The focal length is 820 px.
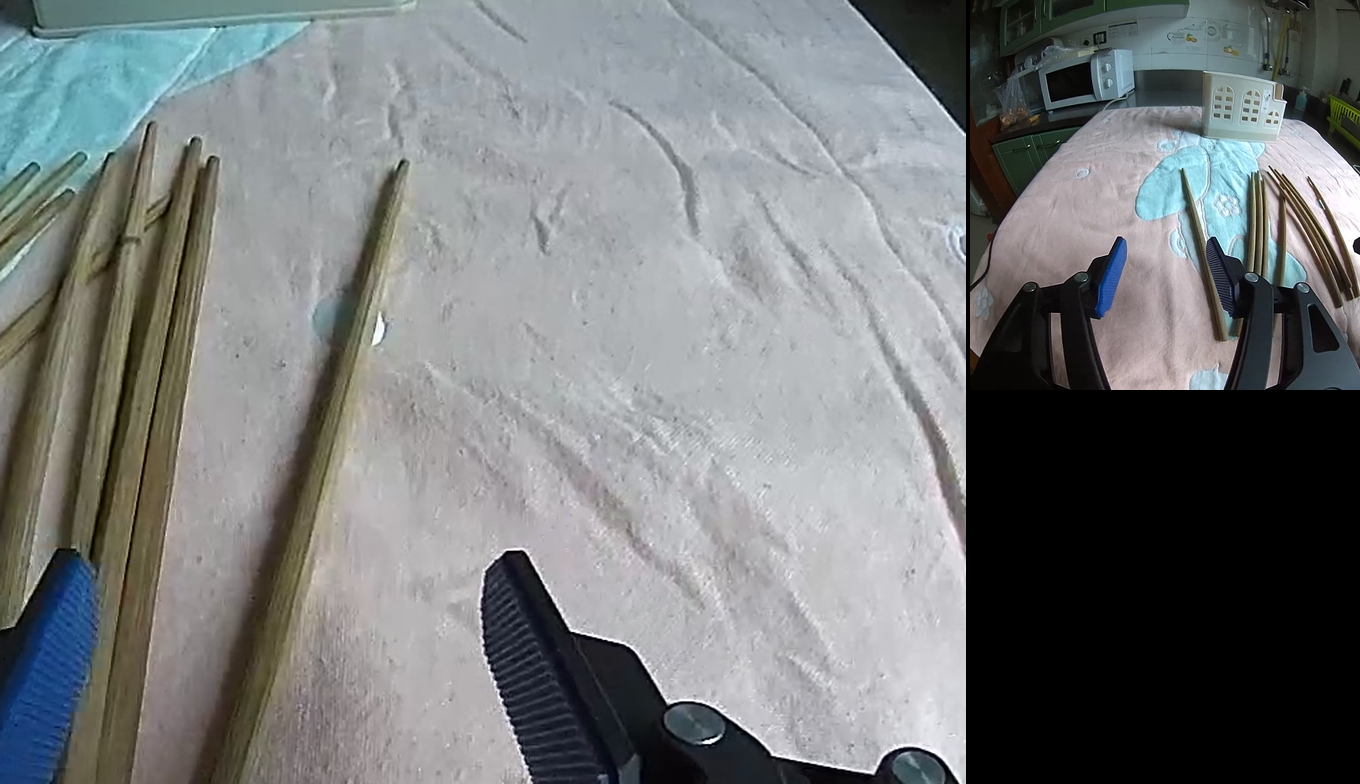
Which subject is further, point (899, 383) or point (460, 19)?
point (460, 19)

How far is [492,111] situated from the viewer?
11.59 inches

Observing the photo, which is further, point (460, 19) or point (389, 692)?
point (460, 19)

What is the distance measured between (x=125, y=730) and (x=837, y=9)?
0.496m

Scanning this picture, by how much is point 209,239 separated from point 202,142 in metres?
0.056

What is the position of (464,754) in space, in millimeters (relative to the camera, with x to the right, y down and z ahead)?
(-1, 67, 143)

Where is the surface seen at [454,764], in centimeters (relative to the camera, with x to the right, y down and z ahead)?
(-0.2, 6.9, 14.1)

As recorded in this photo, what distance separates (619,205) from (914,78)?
241 mm

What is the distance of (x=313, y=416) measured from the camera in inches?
7.59

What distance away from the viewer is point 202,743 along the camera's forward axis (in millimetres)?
138

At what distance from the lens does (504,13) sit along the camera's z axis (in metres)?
0.360

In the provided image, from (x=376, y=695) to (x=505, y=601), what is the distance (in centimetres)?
5.3

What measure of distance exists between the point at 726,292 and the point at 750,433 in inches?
2.05

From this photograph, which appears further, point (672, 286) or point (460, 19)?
point (460, 19)

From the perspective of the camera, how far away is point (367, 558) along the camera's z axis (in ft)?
0.556

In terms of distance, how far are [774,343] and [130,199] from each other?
0.206 metres

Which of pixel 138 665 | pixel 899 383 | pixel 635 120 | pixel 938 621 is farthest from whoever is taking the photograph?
pixel 635 120

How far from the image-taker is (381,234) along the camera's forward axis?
236 millimetres

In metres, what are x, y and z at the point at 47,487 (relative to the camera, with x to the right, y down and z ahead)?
(-0.101, 0.023, 0.172)

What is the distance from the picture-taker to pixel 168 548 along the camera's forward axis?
165mm

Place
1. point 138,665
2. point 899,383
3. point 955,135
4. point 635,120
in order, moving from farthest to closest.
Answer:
point 955,135, point 635,120, point 899,383, point 138,665

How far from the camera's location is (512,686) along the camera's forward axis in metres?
0.108

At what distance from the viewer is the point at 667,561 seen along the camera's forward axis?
17.5cm
